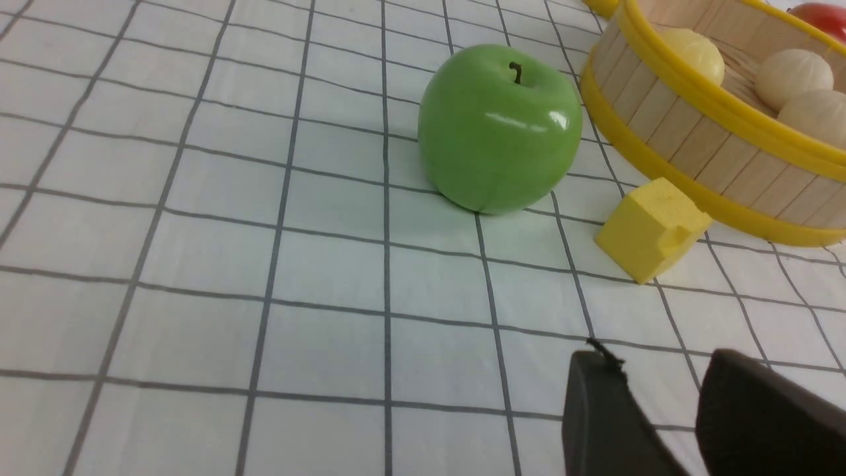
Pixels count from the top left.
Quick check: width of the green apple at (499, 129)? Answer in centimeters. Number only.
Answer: 7.8
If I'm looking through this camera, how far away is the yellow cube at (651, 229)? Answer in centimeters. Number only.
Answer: 28.9
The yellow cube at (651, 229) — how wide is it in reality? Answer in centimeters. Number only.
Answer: 4.8
